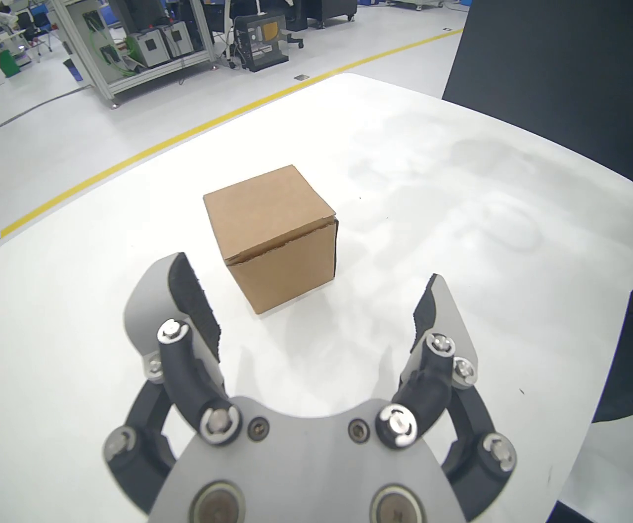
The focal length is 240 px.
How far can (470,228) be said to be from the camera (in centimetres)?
25.8

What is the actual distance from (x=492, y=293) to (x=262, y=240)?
213 mm

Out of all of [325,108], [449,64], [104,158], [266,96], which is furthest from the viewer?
[449,64]

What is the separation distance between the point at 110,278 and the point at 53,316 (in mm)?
67

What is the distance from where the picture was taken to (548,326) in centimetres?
19.2

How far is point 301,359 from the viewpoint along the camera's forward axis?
0.194m

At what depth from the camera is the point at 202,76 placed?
7.909 ft

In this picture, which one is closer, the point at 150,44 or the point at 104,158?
the point at 104,158

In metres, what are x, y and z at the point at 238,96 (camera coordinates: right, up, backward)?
(-0.624, 1.490, -2.041)

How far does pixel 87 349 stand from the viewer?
21.0 cm

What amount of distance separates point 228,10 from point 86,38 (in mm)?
1296

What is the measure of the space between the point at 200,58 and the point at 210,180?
3048mm

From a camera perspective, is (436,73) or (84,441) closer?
(84,441)

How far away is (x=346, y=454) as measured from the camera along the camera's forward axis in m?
0.054

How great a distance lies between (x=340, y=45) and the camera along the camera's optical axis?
108.09 inches

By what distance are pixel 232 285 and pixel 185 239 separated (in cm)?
9.4

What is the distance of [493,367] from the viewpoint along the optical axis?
0.178 m

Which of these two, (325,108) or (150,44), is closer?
(325,108)

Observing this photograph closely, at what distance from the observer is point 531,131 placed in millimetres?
739

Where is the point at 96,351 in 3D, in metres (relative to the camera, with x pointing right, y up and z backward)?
(-0.198, -0.080, -0.208)

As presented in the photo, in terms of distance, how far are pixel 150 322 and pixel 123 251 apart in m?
0.263

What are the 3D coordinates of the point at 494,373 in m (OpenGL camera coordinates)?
(0.144, -0.085, -0.176)

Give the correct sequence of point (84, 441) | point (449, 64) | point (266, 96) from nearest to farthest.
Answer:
1. point (84, 441)
2. point (266, 96)
3. point (449, 64)
